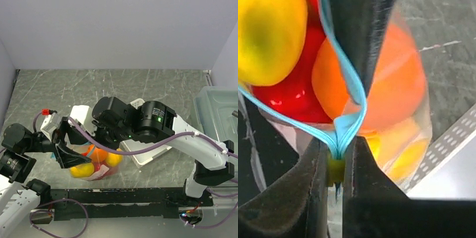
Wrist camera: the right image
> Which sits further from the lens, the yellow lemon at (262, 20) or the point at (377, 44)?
The yellow lemon at (262, 20), by depth.
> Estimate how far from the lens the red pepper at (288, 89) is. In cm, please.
Roughly 23.3 cm from the viewpoint.
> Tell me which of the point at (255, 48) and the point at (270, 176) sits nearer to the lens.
The point at (255, 48) sits closer.
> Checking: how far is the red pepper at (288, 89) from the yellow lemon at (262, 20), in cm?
Roughly 4.5 cm in a straight line.
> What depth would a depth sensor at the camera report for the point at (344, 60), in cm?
14.4 cm, roughly.
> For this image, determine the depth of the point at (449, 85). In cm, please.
48.4 cm.
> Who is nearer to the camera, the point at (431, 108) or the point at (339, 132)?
That would be the point at (339, 132).
